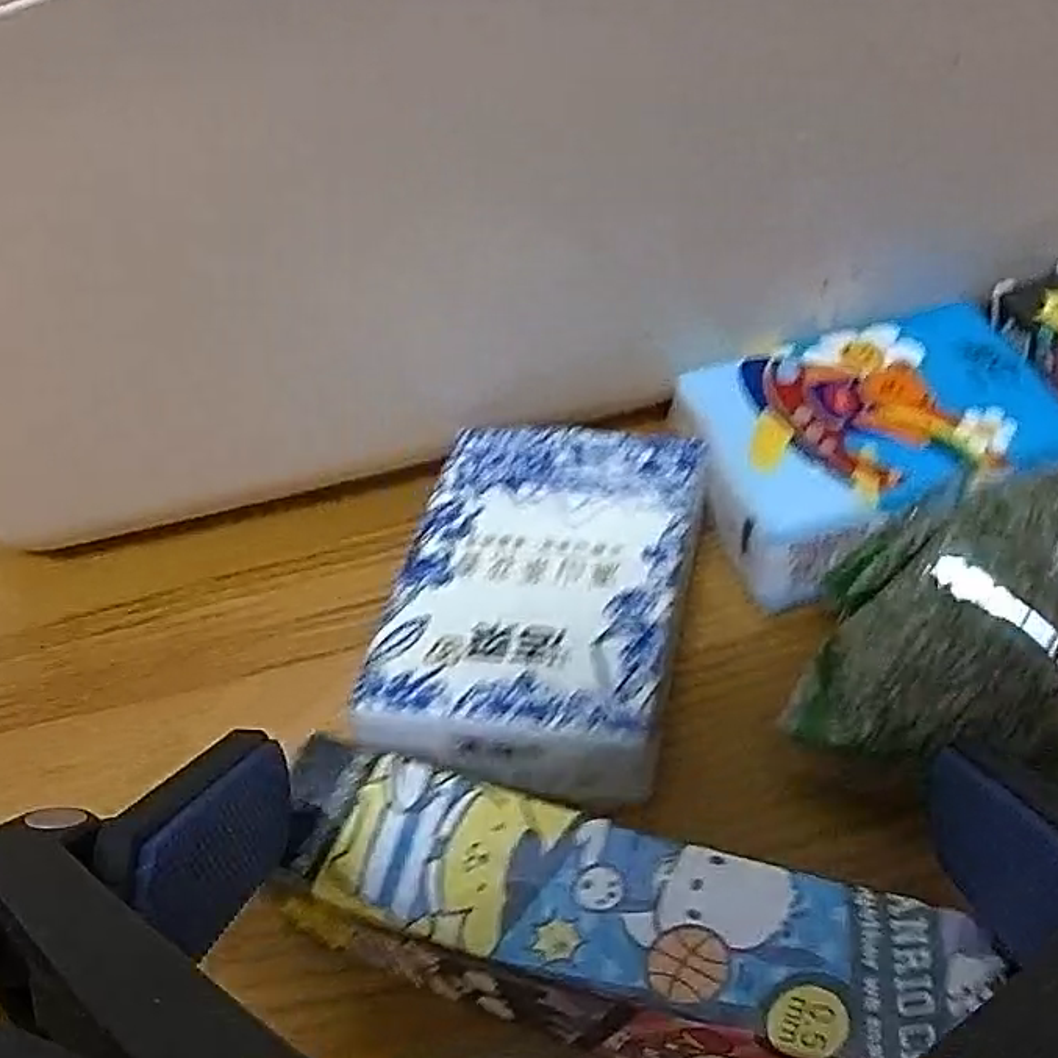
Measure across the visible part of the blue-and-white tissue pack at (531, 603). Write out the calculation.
Actual size ≈ 4.8 cm
Edges: (394, 579), (677, 630)
Size in pixels = √((677 - 394)² + (630 - 579)²) = 288 px
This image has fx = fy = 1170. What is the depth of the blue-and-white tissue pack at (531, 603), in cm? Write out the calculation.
Depth = focal length · actual size / size in pixels = 1170 · 4.8 / 288 = 19.5 cm
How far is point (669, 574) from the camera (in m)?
0.184
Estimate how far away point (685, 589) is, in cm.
19.5
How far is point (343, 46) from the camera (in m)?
0.157
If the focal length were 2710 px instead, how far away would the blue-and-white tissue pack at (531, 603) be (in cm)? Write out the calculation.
Depth = focal length · actual size / size in pixels = 2710 · 4.8 / 288 = 45.2 cm
